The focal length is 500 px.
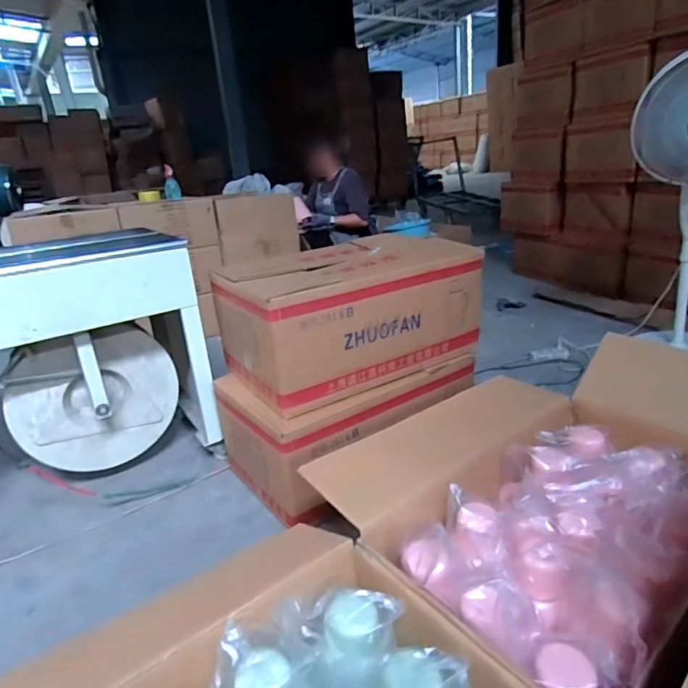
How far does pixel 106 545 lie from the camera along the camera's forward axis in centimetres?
139.5

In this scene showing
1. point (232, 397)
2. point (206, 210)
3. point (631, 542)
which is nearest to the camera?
point (631, 542)

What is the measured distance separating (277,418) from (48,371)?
2.331ft

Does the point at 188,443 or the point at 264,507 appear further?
the point at 188,443

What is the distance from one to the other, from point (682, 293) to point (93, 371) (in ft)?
7.443

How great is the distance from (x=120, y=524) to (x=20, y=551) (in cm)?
24.8

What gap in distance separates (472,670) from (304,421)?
69.9 cm

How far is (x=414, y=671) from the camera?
2.209ft

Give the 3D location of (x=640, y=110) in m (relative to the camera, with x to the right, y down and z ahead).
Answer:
(1.086, -0.855, 1.824)

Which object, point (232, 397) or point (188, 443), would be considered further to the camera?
point (188, 443)

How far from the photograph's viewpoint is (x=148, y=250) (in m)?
1.415

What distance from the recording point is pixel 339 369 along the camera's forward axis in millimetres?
1314

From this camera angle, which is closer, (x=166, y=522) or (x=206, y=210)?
(x=166, y=522)

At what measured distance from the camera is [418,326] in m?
1.426

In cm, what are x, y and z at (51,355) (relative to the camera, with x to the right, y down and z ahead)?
(-84.2, 3.4, 143.3)

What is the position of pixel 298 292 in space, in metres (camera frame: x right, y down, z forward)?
(-0.112, -0.124, 1.215)

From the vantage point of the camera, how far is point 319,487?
0.980 meters

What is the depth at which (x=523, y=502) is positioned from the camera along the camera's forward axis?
96.4cm

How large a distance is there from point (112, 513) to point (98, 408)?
32.3 centimetres

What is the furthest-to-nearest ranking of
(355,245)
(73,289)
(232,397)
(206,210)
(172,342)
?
(206,210) > (172,342) > (355,245) > (232,397) > (73,289)

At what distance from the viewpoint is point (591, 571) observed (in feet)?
2.581

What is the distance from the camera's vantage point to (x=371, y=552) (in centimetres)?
82.2

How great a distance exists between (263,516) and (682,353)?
3.819 ft
